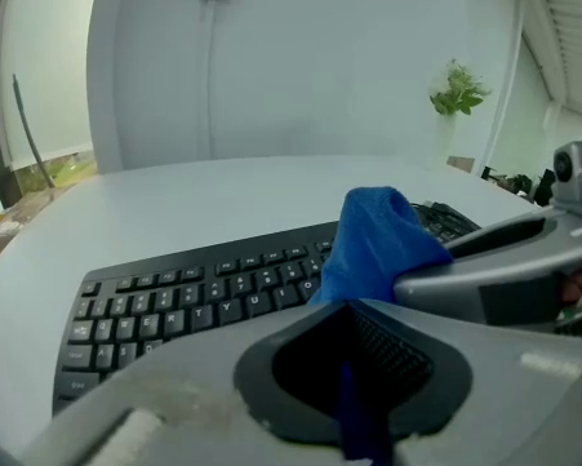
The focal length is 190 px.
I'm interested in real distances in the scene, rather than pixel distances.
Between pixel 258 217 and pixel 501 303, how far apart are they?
26.4cm

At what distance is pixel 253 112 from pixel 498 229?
2.097 feet

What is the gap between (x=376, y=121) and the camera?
2.065 feet

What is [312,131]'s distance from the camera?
0.607 m

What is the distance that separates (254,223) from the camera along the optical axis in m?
0.263

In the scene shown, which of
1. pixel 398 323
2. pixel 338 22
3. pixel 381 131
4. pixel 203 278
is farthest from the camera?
pixel 381 131

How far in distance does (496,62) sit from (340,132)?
1340 millimetres

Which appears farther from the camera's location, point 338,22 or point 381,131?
point 381,131

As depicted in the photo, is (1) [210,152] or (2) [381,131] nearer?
(1) [210,152]

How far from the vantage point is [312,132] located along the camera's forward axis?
610 millimetres

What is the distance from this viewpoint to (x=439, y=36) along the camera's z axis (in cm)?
41.9

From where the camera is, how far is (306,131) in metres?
0.603

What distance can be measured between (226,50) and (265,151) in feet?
1.076

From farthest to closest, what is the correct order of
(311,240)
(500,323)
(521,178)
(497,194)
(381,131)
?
(521,178) → (381,131) → (497,194) → (311,240) → (500,323)

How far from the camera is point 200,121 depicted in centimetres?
51.5

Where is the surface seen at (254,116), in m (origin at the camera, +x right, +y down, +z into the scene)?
(-0.127, -0.351, 0.544)

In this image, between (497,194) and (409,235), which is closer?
(409,235)

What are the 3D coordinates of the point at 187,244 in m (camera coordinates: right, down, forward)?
(-0.122, 0.016, 0.230)

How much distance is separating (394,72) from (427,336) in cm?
86.3

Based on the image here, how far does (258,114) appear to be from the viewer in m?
0.542

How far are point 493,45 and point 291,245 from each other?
1688mm

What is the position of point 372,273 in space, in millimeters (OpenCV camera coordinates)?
(39, 21, 91)

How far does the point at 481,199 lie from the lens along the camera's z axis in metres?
0.308
